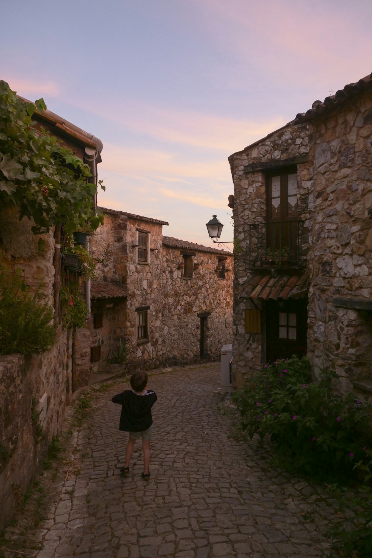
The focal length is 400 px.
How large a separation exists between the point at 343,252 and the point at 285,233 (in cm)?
332

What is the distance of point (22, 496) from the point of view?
3734 millimetres

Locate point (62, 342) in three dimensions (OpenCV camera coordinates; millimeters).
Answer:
(-2185, 1114, 7086)

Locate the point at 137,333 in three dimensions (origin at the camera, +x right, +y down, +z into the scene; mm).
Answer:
(-1690, 1884, 13961)

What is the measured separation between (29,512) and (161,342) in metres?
11.6

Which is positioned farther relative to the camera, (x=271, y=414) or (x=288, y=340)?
(x=288, y=340)

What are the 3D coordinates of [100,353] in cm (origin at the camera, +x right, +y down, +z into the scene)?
(-269, 236, 1270)

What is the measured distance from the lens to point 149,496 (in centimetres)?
425

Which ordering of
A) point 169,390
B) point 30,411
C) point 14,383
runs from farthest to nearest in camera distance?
1. point 169,390
2. point 30,411
3. point 14,383

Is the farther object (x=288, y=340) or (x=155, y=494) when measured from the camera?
(x=288, y=340)

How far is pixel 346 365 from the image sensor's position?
16.4ft

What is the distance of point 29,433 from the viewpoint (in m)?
4.00

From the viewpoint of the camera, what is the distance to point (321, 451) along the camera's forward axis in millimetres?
4699

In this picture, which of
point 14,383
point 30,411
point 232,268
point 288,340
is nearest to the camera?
point 14,383

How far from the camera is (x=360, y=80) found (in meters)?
4.62

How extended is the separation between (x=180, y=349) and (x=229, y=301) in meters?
5.14

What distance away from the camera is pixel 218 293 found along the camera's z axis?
771 inches

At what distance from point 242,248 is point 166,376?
609 centimetres

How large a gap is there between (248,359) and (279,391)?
381 cm

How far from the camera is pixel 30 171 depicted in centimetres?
387

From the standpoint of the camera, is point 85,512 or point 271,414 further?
point 271,414

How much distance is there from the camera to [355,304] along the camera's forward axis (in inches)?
190

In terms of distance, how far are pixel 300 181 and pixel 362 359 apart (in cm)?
450
